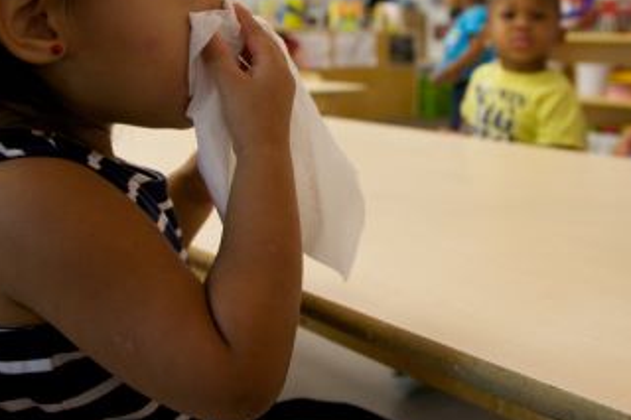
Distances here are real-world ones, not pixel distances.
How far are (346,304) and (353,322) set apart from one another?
2 centimetres

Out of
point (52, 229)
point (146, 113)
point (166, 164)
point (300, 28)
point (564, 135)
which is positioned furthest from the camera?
point (300, 28)

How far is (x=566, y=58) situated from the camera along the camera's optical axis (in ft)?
7.32

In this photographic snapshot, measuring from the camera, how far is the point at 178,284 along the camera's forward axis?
1.52 feet

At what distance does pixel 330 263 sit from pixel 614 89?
13.3ft

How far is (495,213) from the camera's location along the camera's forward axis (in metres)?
0.85

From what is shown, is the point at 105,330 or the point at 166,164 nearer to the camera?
the point at 105,330

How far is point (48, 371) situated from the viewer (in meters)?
0.52

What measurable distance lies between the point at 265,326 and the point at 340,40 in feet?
10.9

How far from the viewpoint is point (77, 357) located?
52 cm

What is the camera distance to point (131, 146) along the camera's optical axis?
1315mm

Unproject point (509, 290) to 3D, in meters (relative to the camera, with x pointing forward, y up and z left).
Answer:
(0.60, -0.07, -0.16)

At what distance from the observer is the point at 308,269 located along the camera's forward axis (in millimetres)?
680

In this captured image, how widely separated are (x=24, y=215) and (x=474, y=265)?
39cm

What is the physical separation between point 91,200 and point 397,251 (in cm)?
33

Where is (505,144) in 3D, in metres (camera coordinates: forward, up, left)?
(1.32, 0.12, -0.35)

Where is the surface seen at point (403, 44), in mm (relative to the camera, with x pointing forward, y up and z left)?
(4178, 972, -513)

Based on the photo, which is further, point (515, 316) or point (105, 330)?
point (515, 316)

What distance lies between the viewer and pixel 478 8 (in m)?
2.83

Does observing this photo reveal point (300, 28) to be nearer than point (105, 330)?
No

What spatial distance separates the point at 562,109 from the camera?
1.92 m

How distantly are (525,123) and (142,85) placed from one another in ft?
5.23

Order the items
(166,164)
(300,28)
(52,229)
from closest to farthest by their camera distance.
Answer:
(52,229)
(166,164)
(300,28)
